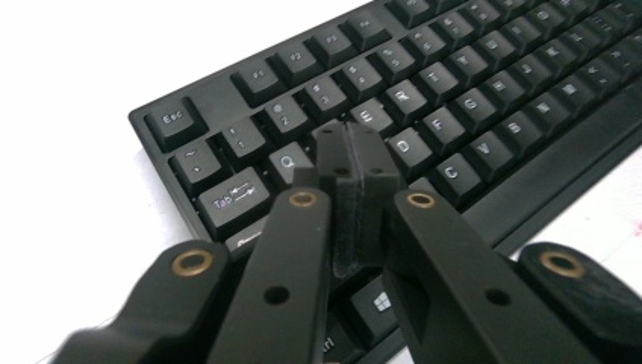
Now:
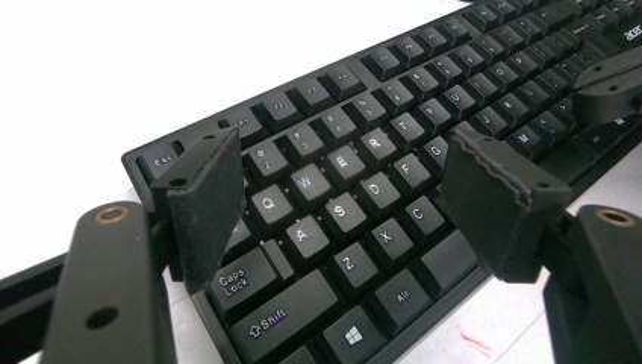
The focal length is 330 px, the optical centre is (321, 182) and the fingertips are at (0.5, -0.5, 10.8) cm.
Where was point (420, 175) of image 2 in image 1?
[453, 130]
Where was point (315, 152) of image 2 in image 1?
[337, 106]
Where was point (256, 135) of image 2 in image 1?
[273, 89]
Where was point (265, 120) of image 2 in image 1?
[282, 73]
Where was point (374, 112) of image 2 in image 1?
[402, 63]
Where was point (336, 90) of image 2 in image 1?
[359, 39]
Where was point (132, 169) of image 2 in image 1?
[140, 127]
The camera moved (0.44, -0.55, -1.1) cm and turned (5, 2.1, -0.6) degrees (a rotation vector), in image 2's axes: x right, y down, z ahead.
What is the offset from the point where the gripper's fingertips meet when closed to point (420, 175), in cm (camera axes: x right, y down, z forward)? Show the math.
Match in image 1: (453, 130)
Lens distortion: small
With the camera's turn undone = (453, 130) rotated by (-5, -2.1, 0.6) degrees = (438, 161)
Shift in x = 438 - 420 = 18 px
Pixels from centre = 438 - 321 = 117 px
Depth = (focal length × move right - pixels from centre × move ahead) / shift = (330 × 0.44 - 117 × (-1.1)) / 18 = (145.2 - (-128.7)) / 18 = 273.9 / 18 = 15.2 cm
Right of the camera = (x - centre x) × depth / focal length = (420 - 321) × 15.2 / 330 = 4.6 cm
Down from the camera = (y - centre y) × depth / focal length = (175 - 182) × 15.2 / 330 = -0.3 cm
Offset = (right, down, depth) - fingertips = (4.6, -0.3, 15.2) - (0.5, -0.5, 10.8) = (4.1, 0.2, 4.4) cm
Between the fingers? no
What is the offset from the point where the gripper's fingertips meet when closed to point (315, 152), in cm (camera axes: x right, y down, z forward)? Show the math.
Match in image 1: (337, 106)
Lens distortion: small
With the camera's turn undone = (337, 106) rotated by (-5, -2.1, 0.6) degrees = (325, 136)
Shift in y = 136 - 152 = -16 px
Pixels from centre = 136 - 182 = -46 px
Depth = (focal length × move down - pixels from centre × move ahead) / shift = (330 × (-0.55) - (-46) × (-1.1)) / (-16) = (-181.5 - 50.6) / (-16) = -232.1 / (-16) = 14.5 cm
Right of the camera = (x - centre x) × depth / focal length = (315 - 321) × 14.5 / 330 = -0.3 cm
Down from the camera = (y - centre y) × depth / focal length = (152 - 182) × 14.5 / 330 = -1.3 cm
Offset = (right, down, depth) - fingertips = (-0.3, -1.3, 14.5) - (0.5, -0.5, 10.8) = (-0.8, -0.8, 3.7) cm
Between the fingers? no
